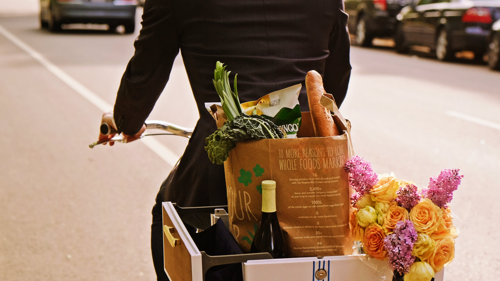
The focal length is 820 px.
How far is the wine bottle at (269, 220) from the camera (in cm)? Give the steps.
Edge pixels: (272, 180), (272, 257)
Physical span ~ 18.1 cm
Span in the image = 257 - 180 = 77 px
Distance from the camera = focal length * physical span / span in the image = 820 * 18.1 / 77 = 192.8 cm
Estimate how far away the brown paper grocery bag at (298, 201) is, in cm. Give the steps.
Edge pixels: (227, 195), (348, 195)
Physical span ~ 28.5 cm
Span in the image = 348 - 227 = 121 px
Distance from the camera = focal length * physical span / span in the image = 820 * 28.5 / 121 = 193.1 cm
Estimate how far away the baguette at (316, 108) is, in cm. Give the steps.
Edge pixels: (307, 72), (328, 136)
Physical span ~ 16.7 cm
Span in the image = sqrt((328 - 307)**2 + (136 - 72)**2) = 67 px
Distance from the camera = focal length * physical span / span in the image = 820 * 16.7 / 67 = 204.4 cm
